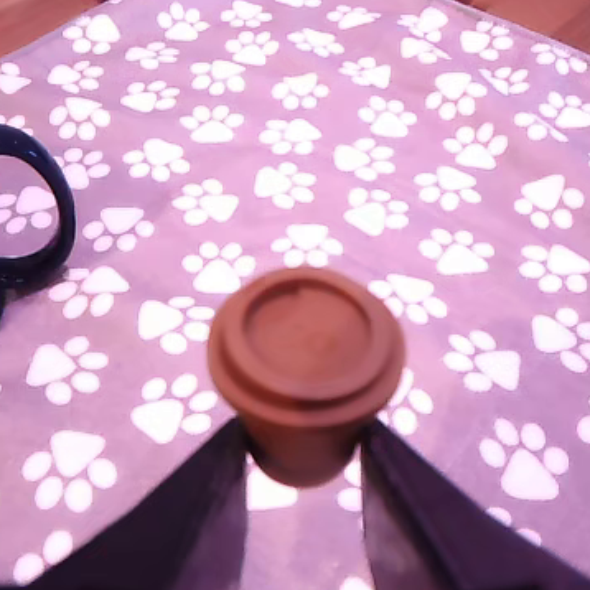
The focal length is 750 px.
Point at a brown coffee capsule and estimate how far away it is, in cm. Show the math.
Pixel: (304, 346)
Endpoints: (217, 316), (371, 417)
Apparent size = √((371 - 217)² + (417 - 316)²) = 184 px
Physical size ≈ 2.6 cm
Distance from the camera = focal length · physical size / apparent size = 750 · 2.6 / 184 = 10.6 cm
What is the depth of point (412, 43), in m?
0.47
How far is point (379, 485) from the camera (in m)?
0.11
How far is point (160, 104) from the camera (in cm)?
42.9
